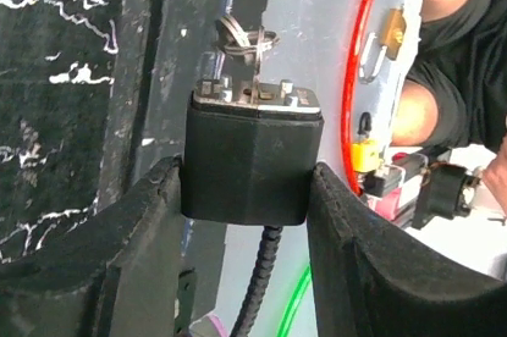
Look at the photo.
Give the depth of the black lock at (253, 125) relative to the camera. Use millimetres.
Approximately 125 millimetres.

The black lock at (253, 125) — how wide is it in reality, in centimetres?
About 3.2 centimetres.

